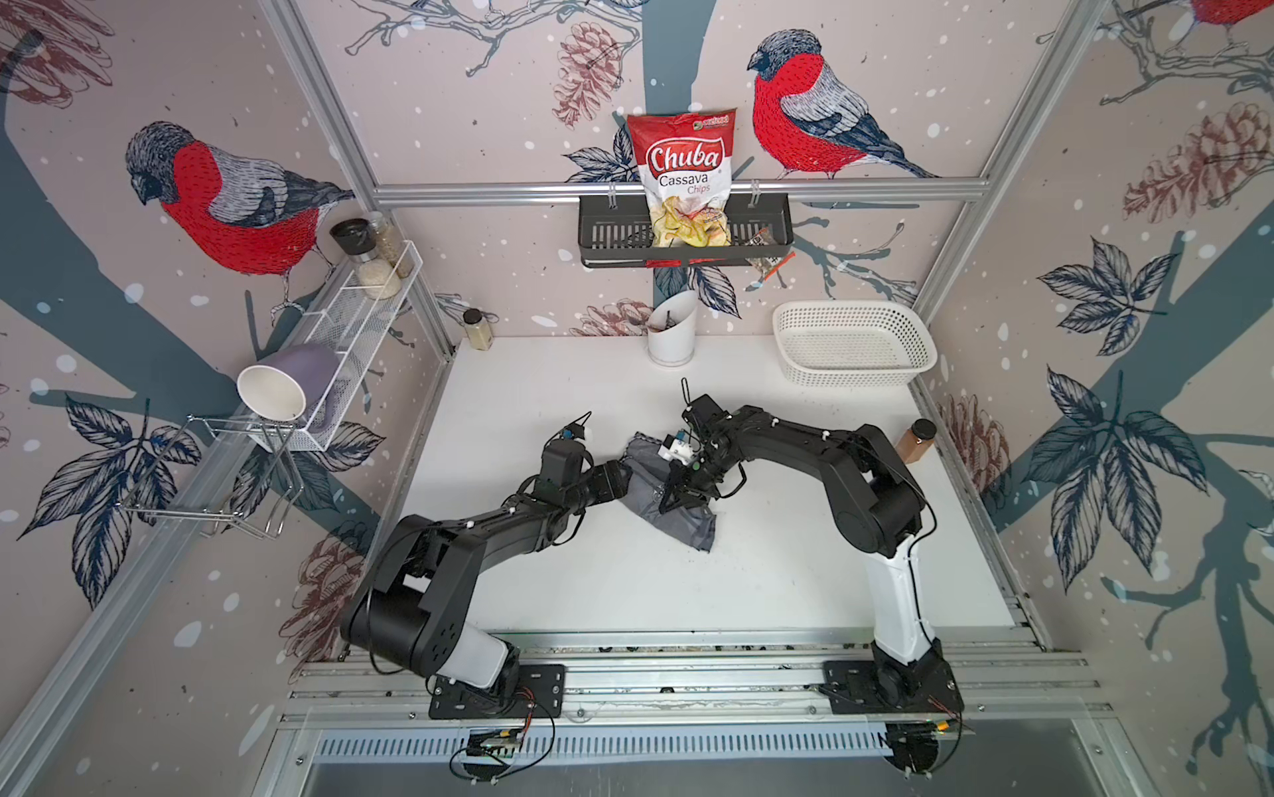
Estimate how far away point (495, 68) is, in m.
0.82
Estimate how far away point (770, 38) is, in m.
0.79
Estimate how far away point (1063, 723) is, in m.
0.73
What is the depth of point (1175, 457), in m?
0.63
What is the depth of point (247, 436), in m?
0.63
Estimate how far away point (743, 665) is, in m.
0.78
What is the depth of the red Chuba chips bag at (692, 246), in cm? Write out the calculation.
True size: about 14.1 cm
Endpoints: (655, 246), (730, 245)
Size in the image = sqrt((730 - 655)^2 + (246 - 245)^2) = 75 px
Focal length: about 480 px
Distance from the camera = focal length * true size / size in the image = 480 * 14.1 / 75 = 90.2 cm
